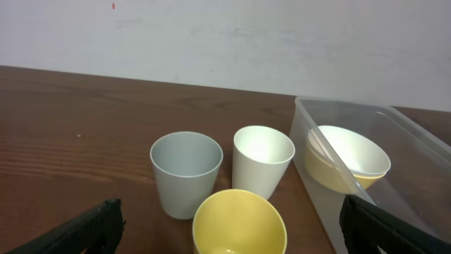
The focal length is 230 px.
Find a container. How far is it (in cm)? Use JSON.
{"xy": [411, 192], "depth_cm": 34.4}
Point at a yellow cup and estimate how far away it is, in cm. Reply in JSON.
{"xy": [238, 226], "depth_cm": 22.6}
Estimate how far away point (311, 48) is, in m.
0.56
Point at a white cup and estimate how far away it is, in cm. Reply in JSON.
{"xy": [263, 149], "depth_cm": 32.2}
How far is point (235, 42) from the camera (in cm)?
54.3
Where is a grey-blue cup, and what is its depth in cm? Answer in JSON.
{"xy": [185, 152], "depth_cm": 28.8}
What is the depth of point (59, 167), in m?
0.31
